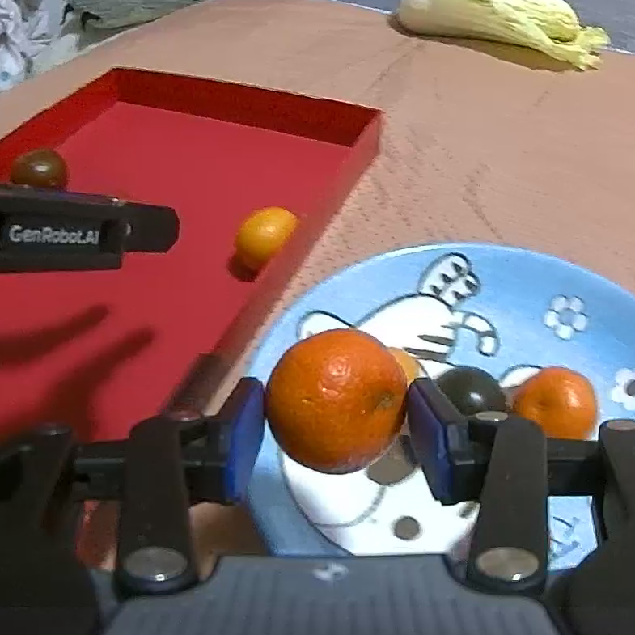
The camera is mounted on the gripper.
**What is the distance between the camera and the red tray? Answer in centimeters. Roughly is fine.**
28

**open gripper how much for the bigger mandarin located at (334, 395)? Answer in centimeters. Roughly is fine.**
3

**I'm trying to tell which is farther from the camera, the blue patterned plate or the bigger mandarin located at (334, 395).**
blue patterned plate

